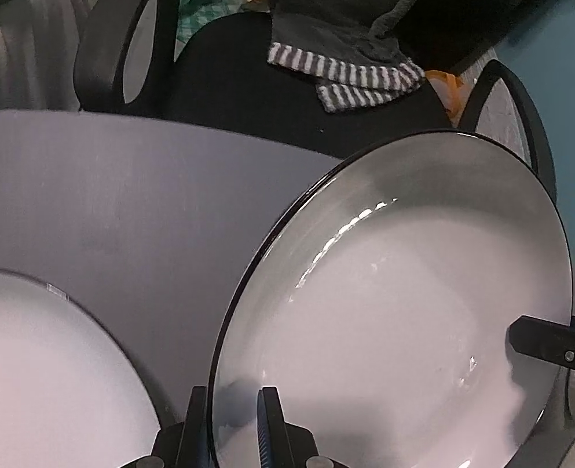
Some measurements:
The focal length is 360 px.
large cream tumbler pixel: no large cream tumbler in this image
viewer distance to pixel x=234, y=377 (meters): 0.108
camera range to pixel x=68, y=149 (meters): 0.167
